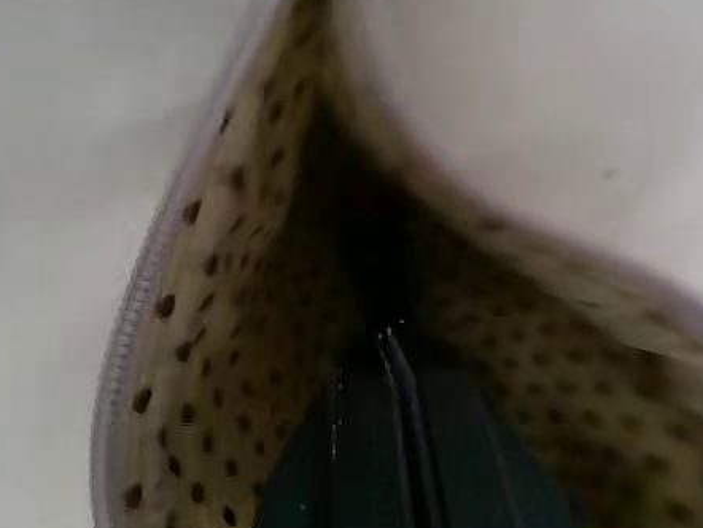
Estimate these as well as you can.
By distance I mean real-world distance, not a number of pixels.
The spot at [312, 524] and the spot at [110, 425] are 3.1 cm apart.
Comparing the spot at [312, 524] with the spot at [541, 350], the nearer to the camera is the spot at [312, 524].
The spot at [220, 261] and the spot at [116, 415] sit about 2.4 cm from each other.
The distance from the camera to the spot at [220, 261] comes out to 8.7 cm.
The distance between the lens and the spot at [396, 372] is 7.7 cm.
